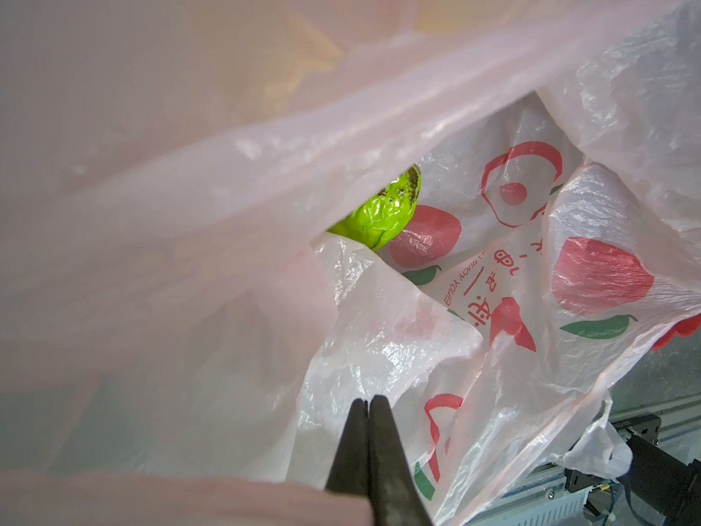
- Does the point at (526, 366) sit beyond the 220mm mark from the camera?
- no
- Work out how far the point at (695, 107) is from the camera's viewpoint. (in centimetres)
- about 10.1cm
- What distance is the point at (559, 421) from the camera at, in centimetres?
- about 14.0cm
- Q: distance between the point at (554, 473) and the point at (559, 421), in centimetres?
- about 31.5cm
